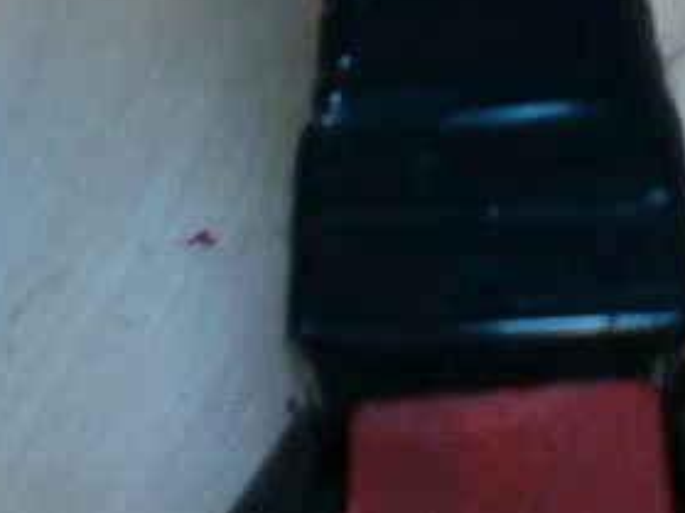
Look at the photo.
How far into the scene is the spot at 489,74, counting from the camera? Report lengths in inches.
3.8 inches.
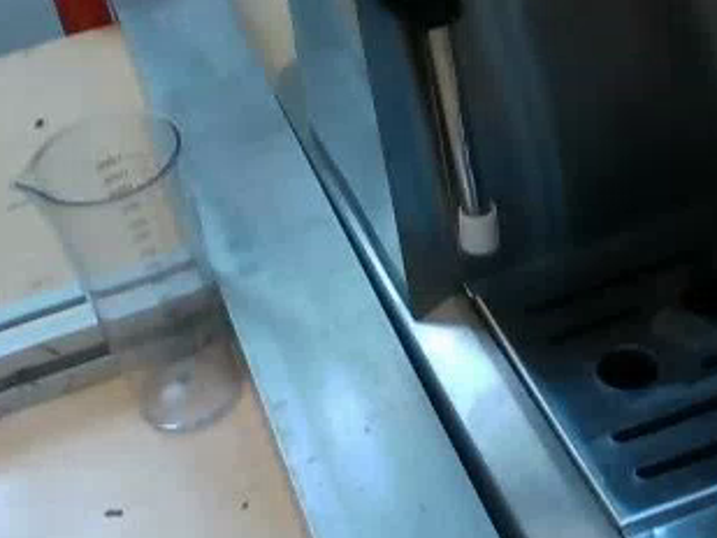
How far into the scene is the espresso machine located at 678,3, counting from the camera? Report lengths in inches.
17.2 inches.
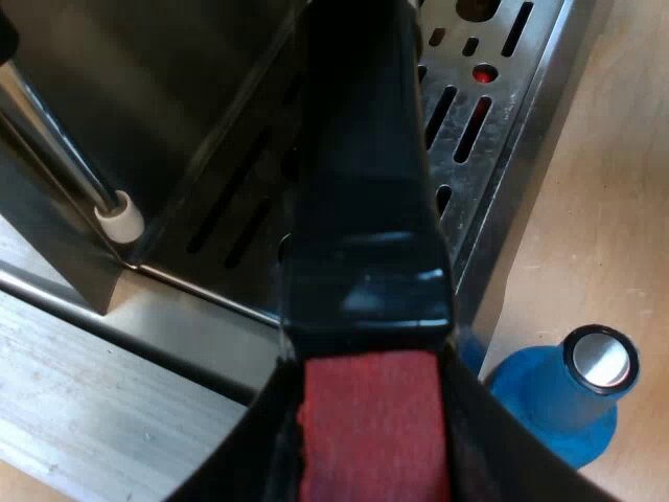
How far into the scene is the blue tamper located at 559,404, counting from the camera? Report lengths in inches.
8.6 inches.
